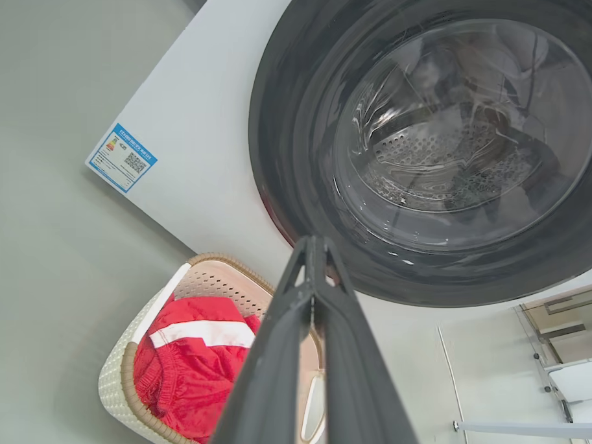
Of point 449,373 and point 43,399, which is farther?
point 449,373

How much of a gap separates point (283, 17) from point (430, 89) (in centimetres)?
18.4

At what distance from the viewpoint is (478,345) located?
1.828m

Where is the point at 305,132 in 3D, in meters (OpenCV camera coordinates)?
(0.012, -0.106, 0.381)

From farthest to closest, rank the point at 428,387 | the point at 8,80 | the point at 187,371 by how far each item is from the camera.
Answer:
the point at 428,387 → the point at 8,80 → the point at 187,371

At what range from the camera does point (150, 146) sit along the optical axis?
45.8cm

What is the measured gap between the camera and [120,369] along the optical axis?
1.059 feet

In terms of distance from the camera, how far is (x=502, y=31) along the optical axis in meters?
0.295

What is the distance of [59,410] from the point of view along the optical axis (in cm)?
37.9

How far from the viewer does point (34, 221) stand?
0.452 meters

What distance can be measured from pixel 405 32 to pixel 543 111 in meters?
0.181

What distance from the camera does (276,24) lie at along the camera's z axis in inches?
12.92

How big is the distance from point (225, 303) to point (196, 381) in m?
0.124

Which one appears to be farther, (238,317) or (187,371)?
(238,317)

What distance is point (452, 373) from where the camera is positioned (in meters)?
1.376

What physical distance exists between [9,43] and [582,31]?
0.782 m

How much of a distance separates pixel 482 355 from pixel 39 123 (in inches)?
87.45

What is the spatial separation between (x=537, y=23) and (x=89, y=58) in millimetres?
739

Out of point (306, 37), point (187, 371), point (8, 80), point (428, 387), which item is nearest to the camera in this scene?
point (306, 37)

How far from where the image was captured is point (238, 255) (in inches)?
21.79

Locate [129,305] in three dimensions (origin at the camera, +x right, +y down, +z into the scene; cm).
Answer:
(-25.9, 13.1, 49.5)

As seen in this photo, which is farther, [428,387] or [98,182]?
[428,387]

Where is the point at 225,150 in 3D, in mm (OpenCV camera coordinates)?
(-93, -95, 431)
